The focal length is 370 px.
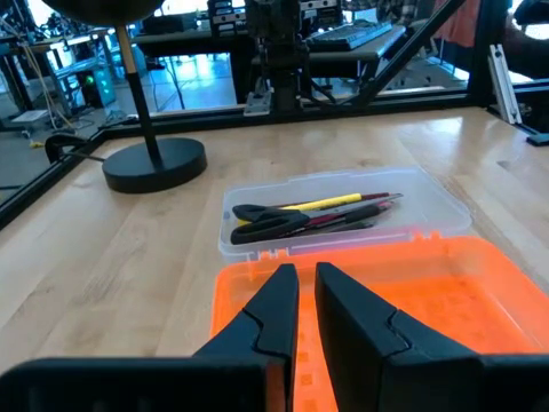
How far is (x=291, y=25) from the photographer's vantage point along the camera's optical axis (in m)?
0.500

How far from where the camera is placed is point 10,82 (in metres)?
3.786

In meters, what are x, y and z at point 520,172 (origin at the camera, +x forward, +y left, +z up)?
(0.461, -0.305, 0.042)

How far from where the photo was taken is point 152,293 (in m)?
0.328

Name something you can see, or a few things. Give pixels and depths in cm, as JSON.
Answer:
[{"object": "yellow pencil", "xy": [339, 199], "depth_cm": 40.3}, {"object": "supply box", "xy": [458, 214], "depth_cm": 38.8}]

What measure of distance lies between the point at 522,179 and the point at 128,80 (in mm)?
517

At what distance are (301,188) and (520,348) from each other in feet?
0.836

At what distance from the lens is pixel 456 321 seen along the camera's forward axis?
26.4 centimetres

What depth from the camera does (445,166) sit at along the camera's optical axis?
1.621 ft

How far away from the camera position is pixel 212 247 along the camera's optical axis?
0.382 m

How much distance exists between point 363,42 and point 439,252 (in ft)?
3.020

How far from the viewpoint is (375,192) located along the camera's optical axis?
1.430ft

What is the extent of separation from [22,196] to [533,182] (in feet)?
2.167

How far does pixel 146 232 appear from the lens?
1.375ft

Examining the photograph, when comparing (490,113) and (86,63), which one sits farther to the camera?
(86,63)

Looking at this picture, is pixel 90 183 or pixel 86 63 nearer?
pixel 90 183

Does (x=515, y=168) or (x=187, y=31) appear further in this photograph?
(x=187, y=31)

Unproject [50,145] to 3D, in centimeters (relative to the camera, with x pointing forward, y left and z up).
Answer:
(67.7, 41.5, 11.1)
